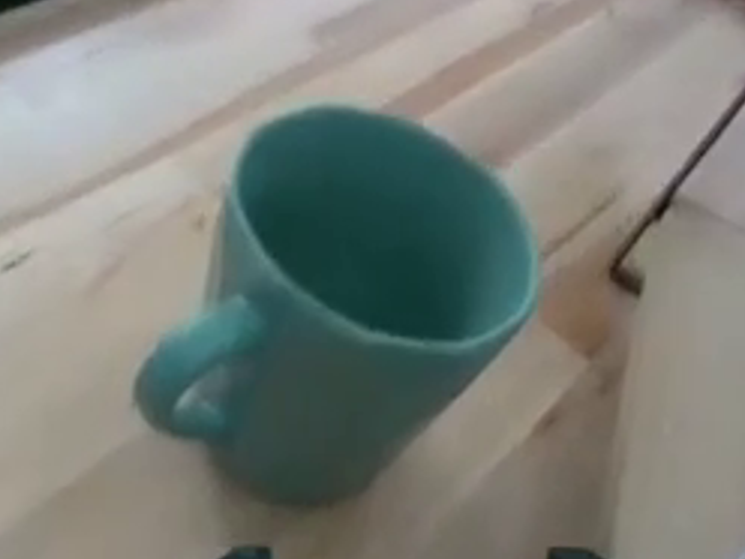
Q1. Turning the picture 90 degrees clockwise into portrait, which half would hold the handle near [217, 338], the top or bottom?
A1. Top.

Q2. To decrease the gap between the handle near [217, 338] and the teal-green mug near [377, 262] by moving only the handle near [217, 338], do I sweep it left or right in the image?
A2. Right.

